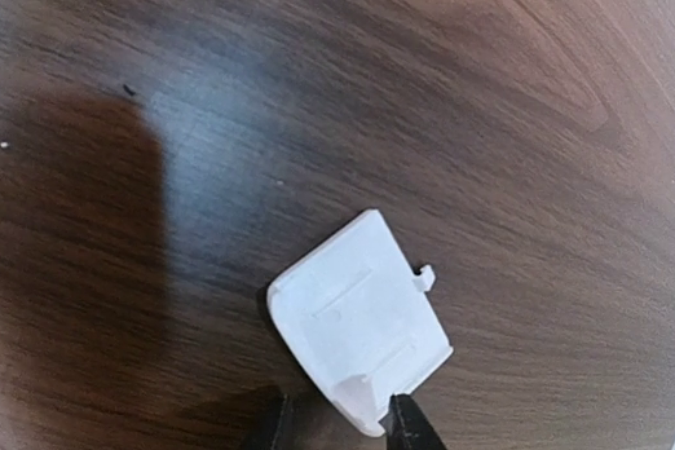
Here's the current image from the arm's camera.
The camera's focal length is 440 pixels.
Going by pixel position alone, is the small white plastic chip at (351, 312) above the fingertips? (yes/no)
Yes.
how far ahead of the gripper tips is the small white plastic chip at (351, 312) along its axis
Around 0.016m.
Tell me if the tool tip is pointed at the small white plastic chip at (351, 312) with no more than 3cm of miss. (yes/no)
Yes.
